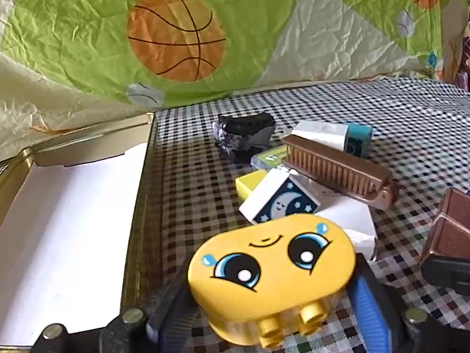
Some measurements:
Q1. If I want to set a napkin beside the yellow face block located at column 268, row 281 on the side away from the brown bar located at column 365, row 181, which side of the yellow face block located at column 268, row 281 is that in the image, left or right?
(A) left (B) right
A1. A

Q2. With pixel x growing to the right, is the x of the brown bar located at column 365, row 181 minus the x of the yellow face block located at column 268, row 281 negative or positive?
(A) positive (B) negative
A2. A

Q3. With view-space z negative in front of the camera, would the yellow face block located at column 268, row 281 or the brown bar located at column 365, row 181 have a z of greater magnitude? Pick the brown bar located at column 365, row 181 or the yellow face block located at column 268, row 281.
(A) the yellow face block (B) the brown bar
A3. B

